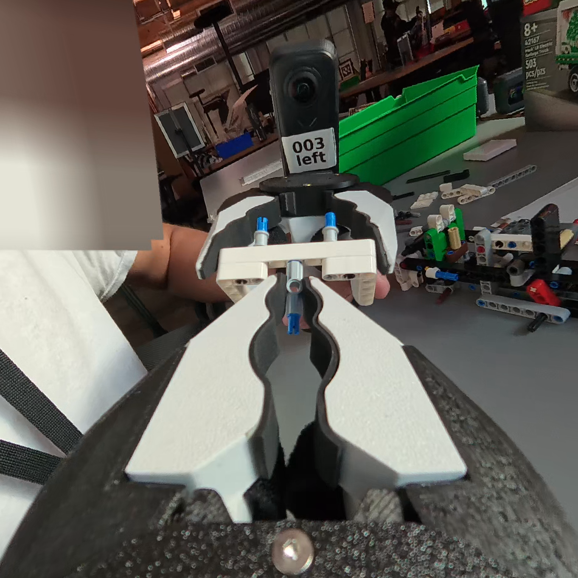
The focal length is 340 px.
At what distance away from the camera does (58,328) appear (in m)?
0.270

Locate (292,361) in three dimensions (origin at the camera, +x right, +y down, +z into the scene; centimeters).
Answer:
(0.4, 6.4, 28.6)

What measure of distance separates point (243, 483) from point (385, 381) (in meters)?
0.040

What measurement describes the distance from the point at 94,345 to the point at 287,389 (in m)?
0.173

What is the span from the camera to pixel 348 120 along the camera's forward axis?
0.739 m

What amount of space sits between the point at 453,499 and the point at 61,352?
0.292 meters

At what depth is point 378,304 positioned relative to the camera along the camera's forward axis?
1.000ft

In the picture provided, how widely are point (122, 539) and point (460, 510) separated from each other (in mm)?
56

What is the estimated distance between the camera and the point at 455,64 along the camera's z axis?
10.977 feet

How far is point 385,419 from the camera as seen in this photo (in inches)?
2.81

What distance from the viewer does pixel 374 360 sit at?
3.49 inches

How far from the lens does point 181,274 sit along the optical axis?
0.458 metres

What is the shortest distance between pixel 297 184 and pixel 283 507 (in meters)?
0.201

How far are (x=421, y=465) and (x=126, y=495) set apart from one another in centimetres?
5.4

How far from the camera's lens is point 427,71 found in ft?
11.599

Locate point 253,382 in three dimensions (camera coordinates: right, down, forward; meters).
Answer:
(-0.009, 0.023, 0.082)

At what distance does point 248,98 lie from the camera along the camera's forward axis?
3.123 meters

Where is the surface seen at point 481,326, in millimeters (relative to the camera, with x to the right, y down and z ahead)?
(133, 28, 231)
